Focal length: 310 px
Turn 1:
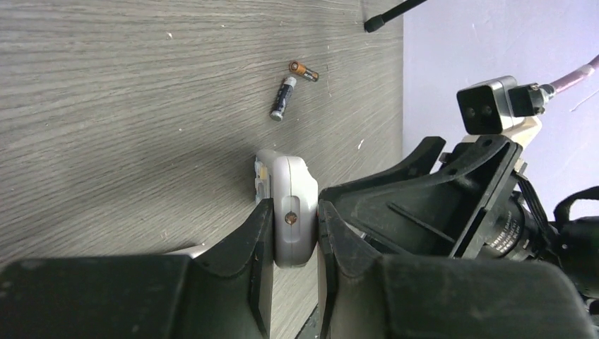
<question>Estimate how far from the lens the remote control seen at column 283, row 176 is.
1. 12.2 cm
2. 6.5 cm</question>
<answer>1.</answer>
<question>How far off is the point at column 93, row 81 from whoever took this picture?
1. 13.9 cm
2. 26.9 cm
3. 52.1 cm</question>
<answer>1.</answer>
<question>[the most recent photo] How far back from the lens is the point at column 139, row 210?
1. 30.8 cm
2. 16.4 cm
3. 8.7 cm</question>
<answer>2.</answer>
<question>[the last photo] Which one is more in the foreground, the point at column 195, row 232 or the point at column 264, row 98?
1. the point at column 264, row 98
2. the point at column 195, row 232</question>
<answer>2.</answer>
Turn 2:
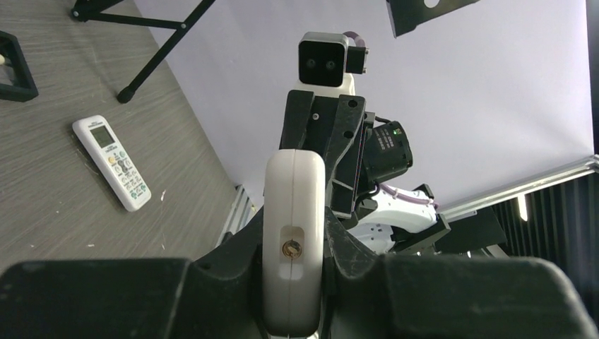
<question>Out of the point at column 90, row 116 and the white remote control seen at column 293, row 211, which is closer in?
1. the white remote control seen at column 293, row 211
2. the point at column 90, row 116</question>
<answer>1.</answer>
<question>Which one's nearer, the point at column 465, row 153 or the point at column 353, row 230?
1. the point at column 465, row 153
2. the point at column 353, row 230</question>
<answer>2.</answer>
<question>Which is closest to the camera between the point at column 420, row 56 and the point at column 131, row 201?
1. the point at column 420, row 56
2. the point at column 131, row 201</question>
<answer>2.</answer>
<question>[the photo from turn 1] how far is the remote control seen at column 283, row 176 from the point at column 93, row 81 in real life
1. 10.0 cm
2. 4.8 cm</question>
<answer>1.</answer>
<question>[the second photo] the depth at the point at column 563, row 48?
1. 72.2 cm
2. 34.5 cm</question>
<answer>1.</answer>
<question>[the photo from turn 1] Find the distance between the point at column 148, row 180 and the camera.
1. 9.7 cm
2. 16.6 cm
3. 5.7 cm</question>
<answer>2.</answer>
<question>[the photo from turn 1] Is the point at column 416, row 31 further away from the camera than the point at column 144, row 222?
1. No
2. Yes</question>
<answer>2.</answer>
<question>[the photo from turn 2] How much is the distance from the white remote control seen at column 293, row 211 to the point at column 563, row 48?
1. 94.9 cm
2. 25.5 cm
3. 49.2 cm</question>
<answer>1.</answer>
